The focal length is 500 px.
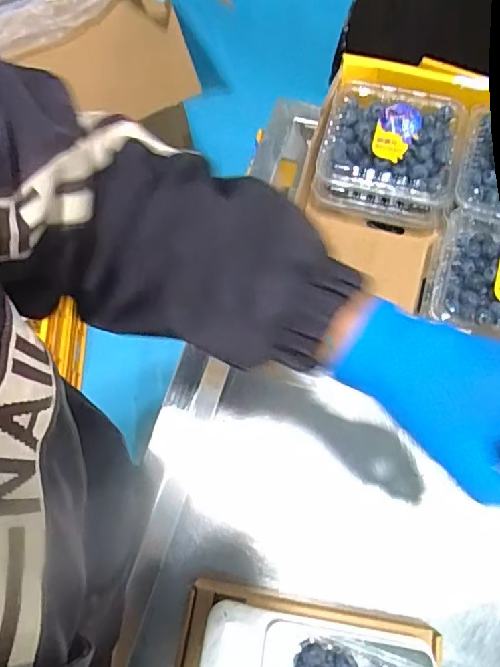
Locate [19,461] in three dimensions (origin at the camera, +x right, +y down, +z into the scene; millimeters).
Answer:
(-87, 49, 191)

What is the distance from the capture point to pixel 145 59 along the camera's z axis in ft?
3.93

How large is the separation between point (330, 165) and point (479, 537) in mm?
480

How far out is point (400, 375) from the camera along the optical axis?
0.27 metres

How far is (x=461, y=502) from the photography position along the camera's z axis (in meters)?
0.64

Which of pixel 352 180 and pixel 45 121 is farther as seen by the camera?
pixel 352 180

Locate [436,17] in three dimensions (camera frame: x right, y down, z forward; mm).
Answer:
(536, -911, 1451)

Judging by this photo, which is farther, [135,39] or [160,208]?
[135,39]

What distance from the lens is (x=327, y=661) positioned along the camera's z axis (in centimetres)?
37.3

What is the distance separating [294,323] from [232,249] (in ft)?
0.17

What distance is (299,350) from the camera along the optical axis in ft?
0.90

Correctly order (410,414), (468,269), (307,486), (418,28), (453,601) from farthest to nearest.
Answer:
(418,28) → (307,486) → (453,601) → (468,269) → (410,414)

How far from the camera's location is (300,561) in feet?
2.26

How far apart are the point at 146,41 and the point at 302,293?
113.8 centimetres

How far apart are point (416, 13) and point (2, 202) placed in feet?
5.42

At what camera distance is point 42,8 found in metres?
1.03

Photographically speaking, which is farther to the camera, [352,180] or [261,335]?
[352,180]

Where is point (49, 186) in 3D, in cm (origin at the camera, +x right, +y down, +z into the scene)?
(-9.0, -6.6, 22.7)

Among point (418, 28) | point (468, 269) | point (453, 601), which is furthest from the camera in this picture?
point (418, 28)

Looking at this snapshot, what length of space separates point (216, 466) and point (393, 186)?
0.48 metres

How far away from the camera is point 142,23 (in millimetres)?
1123

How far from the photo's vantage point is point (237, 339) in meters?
0.28

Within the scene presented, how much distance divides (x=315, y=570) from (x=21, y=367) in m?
0.60
